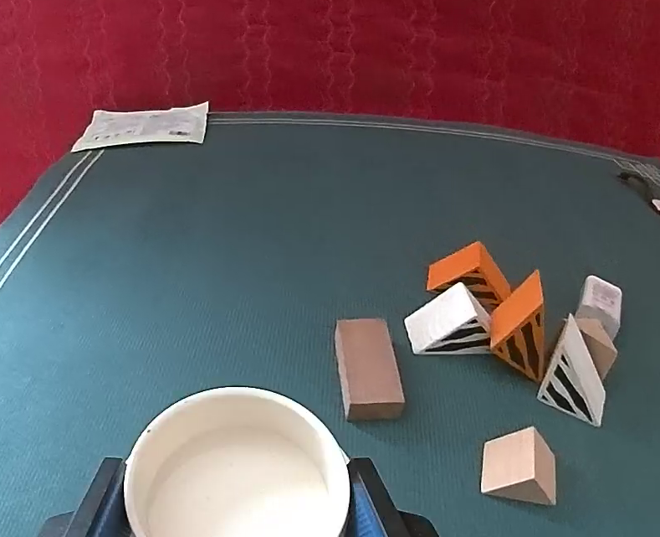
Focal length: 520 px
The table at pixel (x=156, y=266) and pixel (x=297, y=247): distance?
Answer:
9.9 cm.
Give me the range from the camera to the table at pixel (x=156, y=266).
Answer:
33.6 cm.
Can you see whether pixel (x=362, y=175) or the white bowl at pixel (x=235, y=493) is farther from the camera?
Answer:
Pixel (x=362, y=175).
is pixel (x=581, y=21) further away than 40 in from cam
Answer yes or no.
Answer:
No.
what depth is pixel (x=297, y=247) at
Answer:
36.5 cm.
